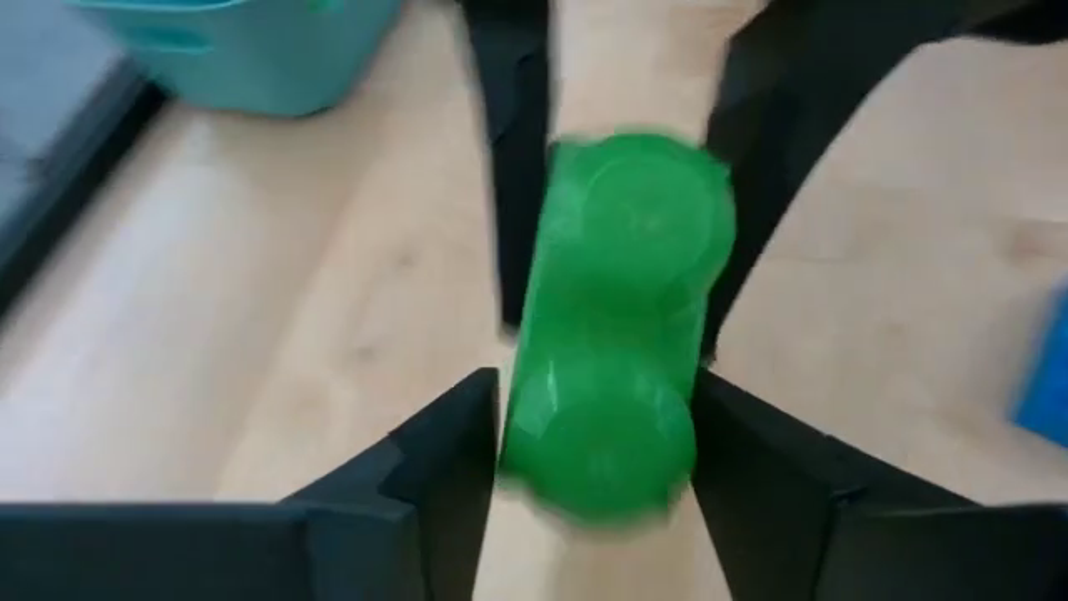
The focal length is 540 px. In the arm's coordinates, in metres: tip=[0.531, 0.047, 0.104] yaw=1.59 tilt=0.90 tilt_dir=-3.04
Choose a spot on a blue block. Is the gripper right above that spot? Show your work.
Blue block: at (1040, 416)
Spot straight below the gripper: (588, 400)
Gap right in the image ≈ 0.151 m
Gap up in the image ≈ 0.021 m (as if seen from straight overhead; perspective puts the point's pixel below the landing spot)
Image right, in the arm's axes = (cos(yaw), sin(yaw)) = (cos(1.59), sin(1.59)) = (-0.019, 1.000)
Image up, in the arm's axes = (-sin(yaw), cos(yaw)) = (-1.000, -0.019)
Move = gap right × image right + gap up × image up = 0.151 × (-0.019, 1.000) + 0.021 × (-1.000, -0.019) = (-0.024, 0.151) m
Target = tip + move = (0.531, 0.047) + (-0.024, 0.151) = (0.507, 0.198) m
Distance to move = √((-0.024)² + 0.151²) = 0.153 m
Lined up (within 0.02 m)? 0.153 ≥ 0.02, so no
